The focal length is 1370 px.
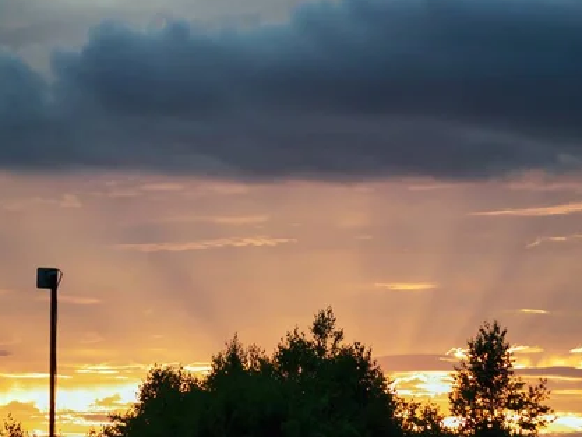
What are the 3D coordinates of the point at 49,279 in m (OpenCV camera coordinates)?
(-8.33, 2.12, 47.05)

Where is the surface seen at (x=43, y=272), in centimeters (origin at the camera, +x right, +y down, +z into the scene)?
(-848, 187, 4683)

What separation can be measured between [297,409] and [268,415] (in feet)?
4.96

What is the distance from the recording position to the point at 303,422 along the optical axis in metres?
50.2

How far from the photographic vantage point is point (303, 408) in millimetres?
51620

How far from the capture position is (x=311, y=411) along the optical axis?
52747 millimetres

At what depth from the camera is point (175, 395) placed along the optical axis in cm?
6225

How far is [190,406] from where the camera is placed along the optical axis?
52.3 meters

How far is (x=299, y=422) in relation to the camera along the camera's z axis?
4968 centimetres

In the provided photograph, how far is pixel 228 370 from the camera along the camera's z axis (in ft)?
231

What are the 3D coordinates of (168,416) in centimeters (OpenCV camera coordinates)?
(-503, 812, 5588)

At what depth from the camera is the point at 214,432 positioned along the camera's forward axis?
4948 cm

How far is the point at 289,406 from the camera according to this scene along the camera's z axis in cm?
5024
